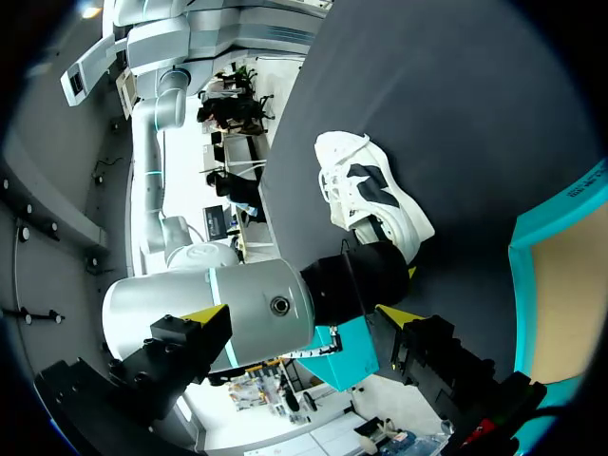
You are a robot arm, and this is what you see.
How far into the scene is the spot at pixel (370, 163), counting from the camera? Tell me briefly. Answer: It's 30.1 cm away.
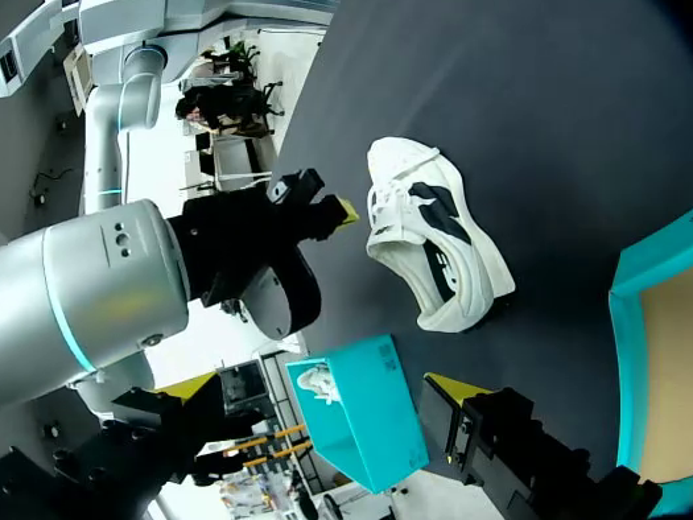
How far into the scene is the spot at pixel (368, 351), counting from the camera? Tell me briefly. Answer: It's 49.1 cm away.
